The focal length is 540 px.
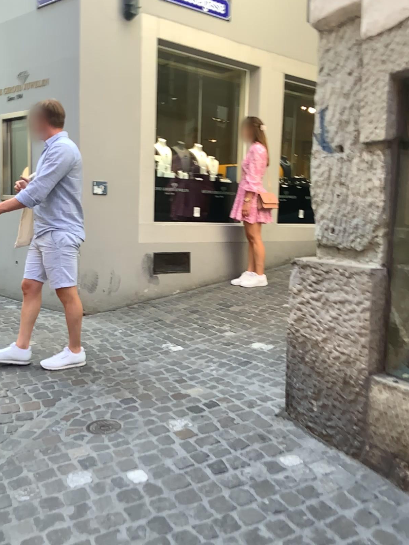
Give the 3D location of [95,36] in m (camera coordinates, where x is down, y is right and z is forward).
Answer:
(-2.05, -0.95, 4.71)

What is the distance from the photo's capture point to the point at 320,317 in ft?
8.43

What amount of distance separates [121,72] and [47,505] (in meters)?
3.99

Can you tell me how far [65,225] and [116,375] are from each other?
1.01m

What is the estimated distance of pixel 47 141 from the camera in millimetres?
3313

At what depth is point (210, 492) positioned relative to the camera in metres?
2.18

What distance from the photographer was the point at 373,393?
2322mm

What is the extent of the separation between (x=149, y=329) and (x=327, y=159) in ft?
7.81

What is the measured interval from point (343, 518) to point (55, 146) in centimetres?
255

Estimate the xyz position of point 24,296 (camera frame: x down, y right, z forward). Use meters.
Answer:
(0.16, -1.19, 3.56)

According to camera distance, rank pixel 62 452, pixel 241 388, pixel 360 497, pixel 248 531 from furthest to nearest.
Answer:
pixel 241 388 → pixel 62 452 → pixel 360 497 → pixel 248 531

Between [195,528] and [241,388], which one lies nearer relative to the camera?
[195,528]

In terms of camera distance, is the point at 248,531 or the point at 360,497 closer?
the point at 248,531

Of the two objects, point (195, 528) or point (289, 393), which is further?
point (289, 393)

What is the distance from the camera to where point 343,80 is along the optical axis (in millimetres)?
2461

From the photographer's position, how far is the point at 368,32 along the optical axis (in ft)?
7.57

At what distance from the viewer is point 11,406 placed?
299 centimetres

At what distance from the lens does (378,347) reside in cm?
237

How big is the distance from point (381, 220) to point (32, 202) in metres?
2.08

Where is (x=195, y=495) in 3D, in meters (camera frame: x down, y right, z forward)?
(0.89, -0.04, 2.16)

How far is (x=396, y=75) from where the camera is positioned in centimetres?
221

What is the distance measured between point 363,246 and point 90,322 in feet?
9.53

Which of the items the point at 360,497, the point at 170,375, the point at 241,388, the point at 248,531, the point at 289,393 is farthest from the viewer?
the point at 170,375
